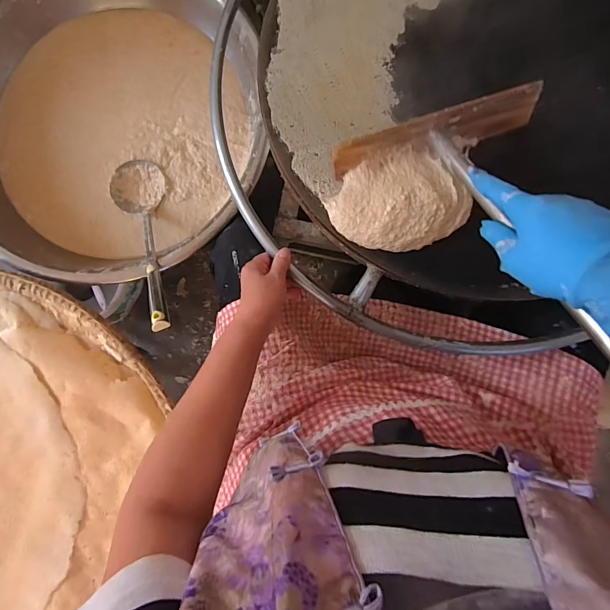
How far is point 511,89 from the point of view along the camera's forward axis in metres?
0.418

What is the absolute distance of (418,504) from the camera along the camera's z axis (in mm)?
273

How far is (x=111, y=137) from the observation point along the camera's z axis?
0.660 meters

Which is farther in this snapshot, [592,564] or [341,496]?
[341,496]

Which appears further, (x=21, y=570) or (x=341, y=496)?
(x=21, y=570)

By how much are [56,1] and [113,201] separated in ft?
1.344

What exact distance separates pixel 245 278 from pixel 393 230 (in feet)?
0.615

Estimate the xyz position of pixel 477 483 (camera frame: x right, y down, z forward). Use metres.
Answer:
(0.111, 0.115, 0.288)

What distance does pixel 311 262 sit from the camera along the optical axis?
3.337 ft

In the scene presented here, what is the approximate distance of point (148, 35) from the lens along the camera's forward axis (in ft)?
2.144

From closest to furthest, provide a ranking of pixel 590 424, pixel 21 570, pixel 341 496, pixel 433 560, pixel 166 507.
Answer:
pixel 433 560 → pixel 341 496 → pixel 166 507 → pixel 590 424 → pixel 21 570

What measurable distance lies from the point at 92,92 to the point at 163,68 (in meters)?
0.150

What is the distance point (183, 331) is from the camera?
101.3 cm

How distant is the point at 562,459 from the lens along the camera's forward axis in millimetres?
506

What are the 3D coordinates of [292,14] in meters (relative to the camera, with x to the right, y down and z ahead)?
(-0.017, -0.381, 0.442)

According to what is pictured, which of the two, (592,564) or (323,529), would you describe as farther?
(323,529)

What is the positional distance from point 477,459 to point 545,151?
491mm

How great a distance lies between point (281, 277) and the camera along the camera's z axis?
461mm

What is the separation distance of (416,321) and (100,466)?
0.556m

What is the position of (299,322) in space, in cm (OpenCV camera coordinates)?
(-1.4, 2.0, 56.9)

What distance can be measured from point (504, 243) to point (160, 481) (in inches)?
14.51

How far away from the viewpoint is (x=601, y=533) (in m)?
0.242

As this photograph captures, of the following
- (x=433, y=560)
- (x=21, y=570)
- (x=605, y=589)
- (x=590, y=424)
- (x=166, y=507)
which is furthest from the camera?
(x=21, y=570)
